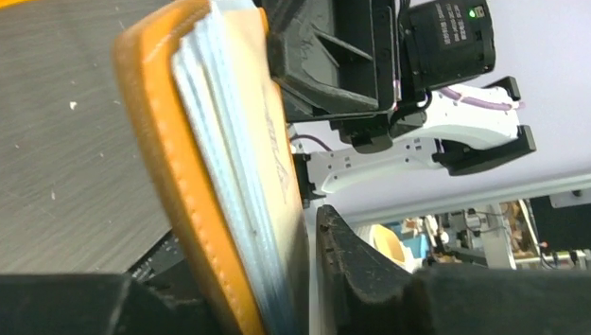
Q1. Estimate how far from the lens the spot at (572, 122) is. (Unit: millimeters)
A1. Its depth is about 804 mm.

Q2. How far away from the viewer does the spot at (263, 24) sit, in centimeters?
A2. It's 12.5 cm away.

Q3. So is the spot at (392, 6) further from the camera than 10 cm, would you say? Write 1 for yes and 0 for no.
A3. 1

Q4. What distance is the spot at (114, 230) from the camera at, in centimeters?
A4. Its depth is about 46.4 cm.

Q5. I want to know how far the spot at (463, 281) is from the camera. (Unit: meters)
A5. Close to 0.033 m.

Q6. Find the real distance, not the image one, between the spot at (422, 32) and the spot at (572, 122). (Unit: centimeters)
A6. Approximately 72.6 cm.

